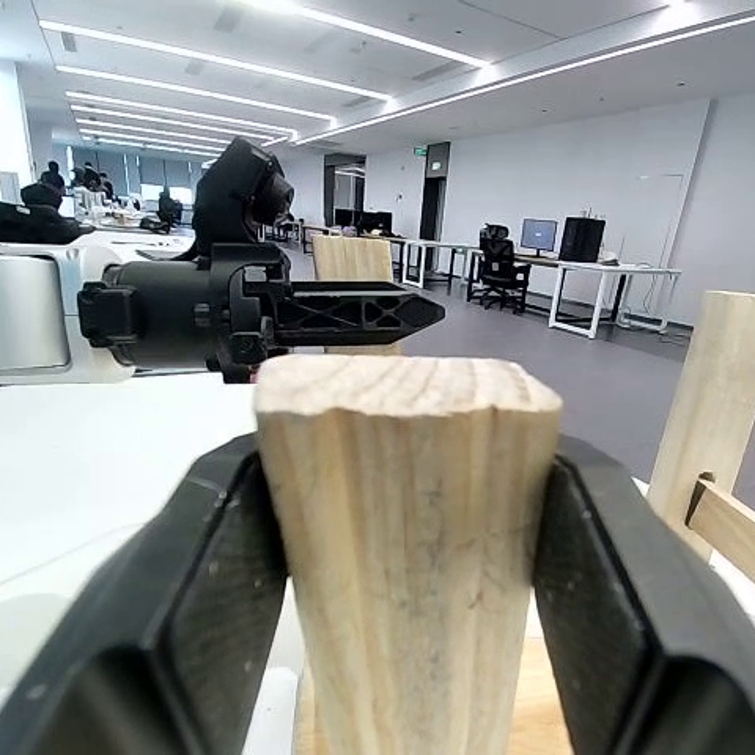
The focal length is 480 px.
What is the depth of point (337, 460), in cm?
7.0
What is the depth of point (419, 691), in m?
0.088
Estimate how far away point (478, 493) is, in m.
0.074
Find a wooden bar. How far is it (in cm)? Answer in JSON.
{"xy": [408, 464], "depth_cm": 7.0}
